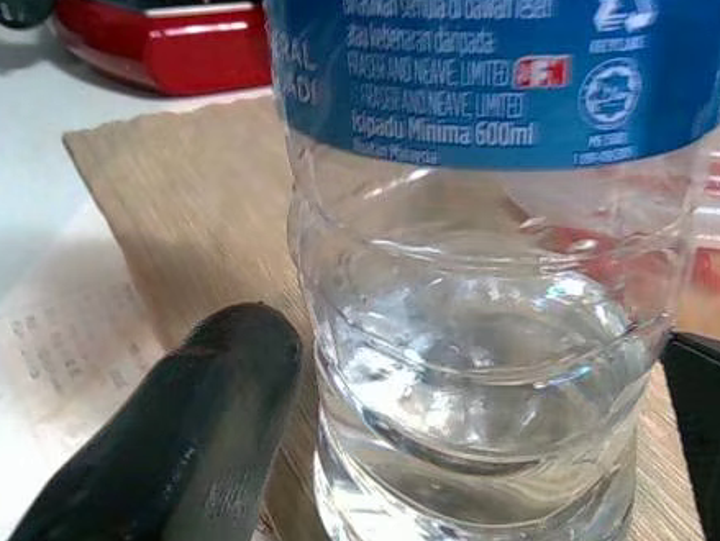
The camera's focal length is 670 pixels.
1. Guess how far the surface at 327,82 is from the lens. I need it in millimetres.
I'd say 78 mm.
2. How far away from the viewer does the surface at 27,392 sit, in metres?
Depth: 0.203 m.
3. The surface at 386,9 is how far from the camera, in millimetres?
I'd estimate 68 mm.
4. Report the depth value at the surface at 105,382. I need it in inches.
It's roughly 8.0 in from the lens.
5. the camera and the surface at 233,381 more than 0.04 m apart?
yes
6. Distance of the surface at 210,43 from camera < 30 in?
yes
